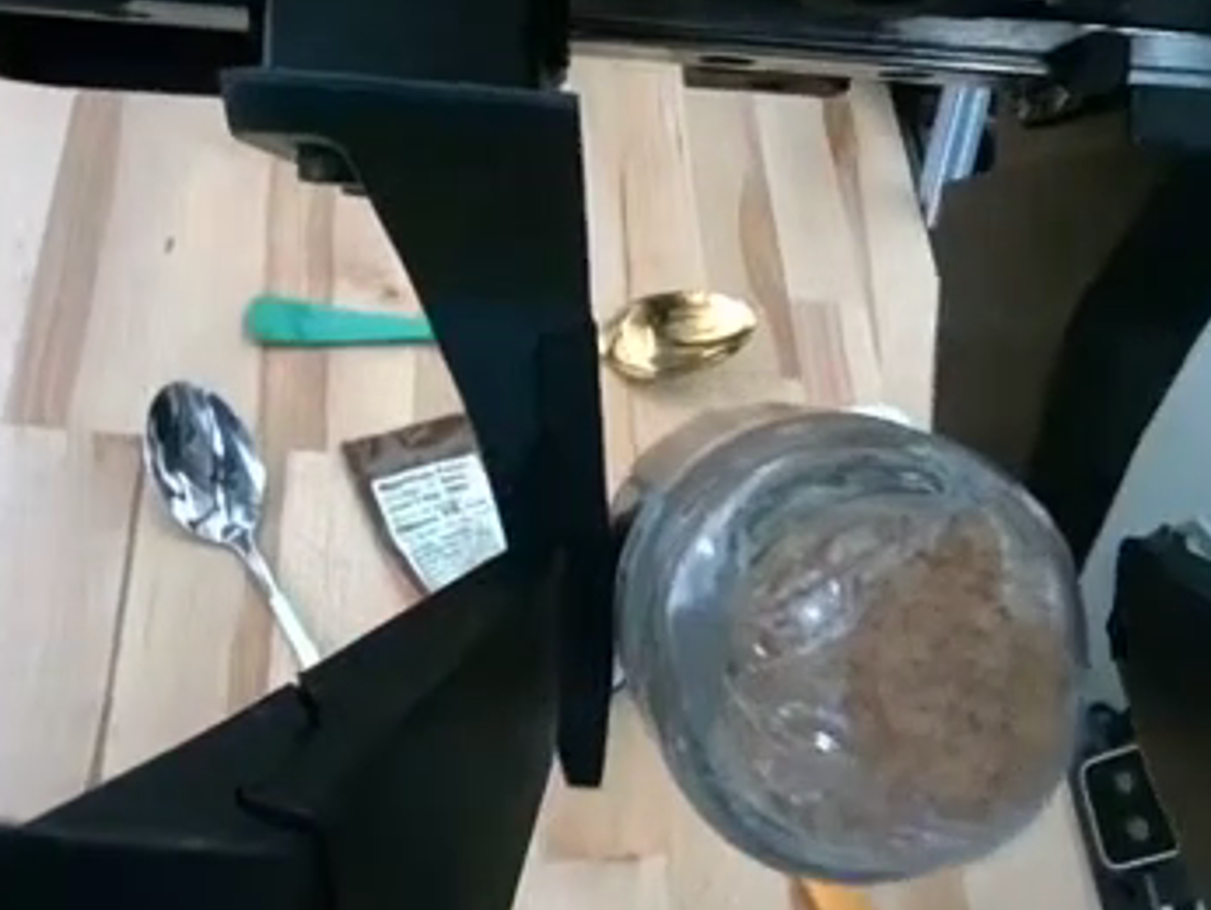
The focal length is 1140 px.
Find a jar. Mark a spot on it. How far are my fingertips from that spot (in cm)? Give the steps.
Where the fingertips would meet: pixel (853, 583), depth ≈ 11.0 cm
Jar: pixel (852, 642), depth ≈ 8.9 cm
Forward = object depth - fingertip depth = 8.9 - 11.0 = -2.1 cm
Right of the fingertips ≈ -0.2 cm
Down from the fingertips ≈ 0.1 cm
Straight-line distance = √(forward² + right² + down²) = √((-2.1)² + (-0.2)² + 0.1²) = 2.1 cm
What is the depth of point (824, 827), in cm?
9.0
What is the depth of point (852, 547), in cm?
9.1
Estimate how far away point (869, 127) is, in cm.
64.8
